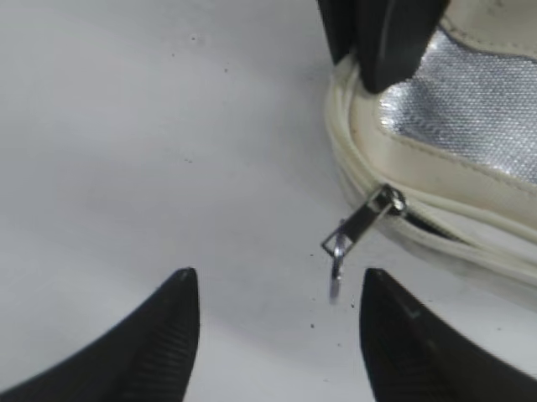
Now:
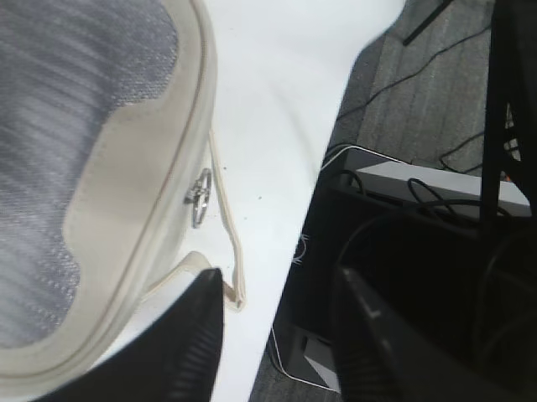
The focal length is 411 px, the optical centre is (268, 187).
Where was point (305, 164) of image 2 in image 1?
out of view
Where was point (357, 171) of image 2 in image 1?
out of view
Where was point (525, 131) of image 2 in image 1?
out of view
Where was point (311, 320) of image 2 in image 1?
out of view
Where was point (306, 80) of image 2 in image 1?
out of view
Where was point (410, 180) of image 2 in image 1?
out of view
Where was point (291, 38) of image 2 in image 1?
out of view
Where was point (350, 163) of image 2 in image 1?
out of view
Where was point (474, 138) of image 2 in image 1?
out of view
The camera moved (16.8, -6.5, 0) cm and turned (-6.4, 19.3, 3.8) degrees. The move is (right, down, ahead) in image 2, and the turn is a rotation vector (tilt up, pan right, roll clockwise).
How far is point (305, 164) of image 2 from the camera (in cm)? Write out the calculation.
Same point in image 1: out of view, so can't triangulate
Estimated depth ≈ 30.7 cm
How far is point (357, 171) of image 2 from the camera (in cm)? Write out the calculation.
Same point in image 1: out of view, so can't triangulate
Estimated depth ≈ 92.9 cm
